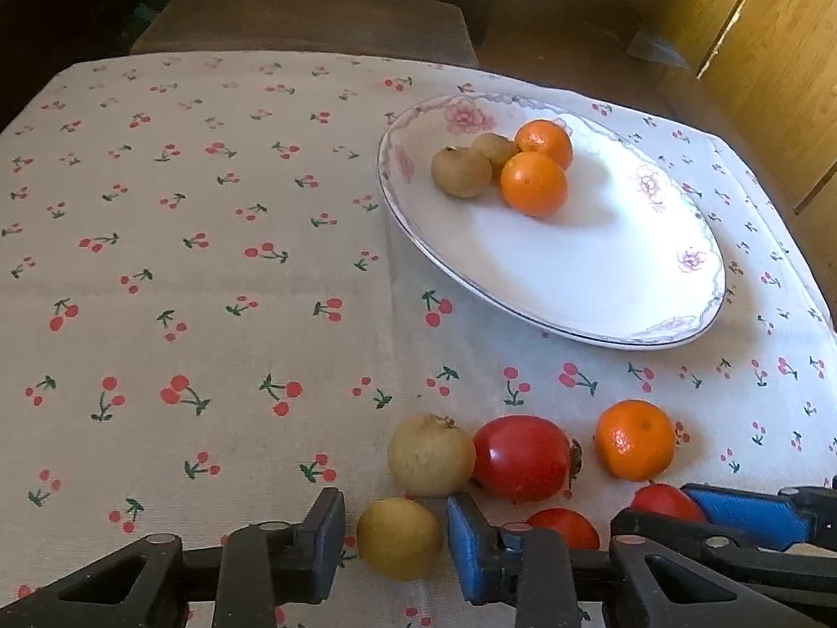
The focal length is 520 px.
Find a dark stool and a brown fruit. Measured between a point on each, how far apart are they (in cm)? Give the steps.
Dark stool: pixel (304, 26), depth ≈ 34.4 cm
Brown fruit: pixel (431, 455), depth ≈ 16.5 cm
Difference across the image ≈ 32.4 cm
Depth difference = 34.4 − 16.5 = 17.9 cm
Total distance = √(difference across the image² + depth difference²) = √(32.4² + 17.9²) = 37.0 cm
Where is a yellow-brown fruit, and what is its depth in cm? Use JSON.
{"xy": [399, 538], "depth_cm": 14.6}
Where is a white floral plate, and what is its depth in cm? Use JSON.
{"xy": [596, 276], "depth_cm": 24.6}
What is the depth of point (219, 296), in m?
0.205
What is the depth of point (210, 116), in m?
0.271
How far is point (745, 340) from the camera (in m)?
0.255
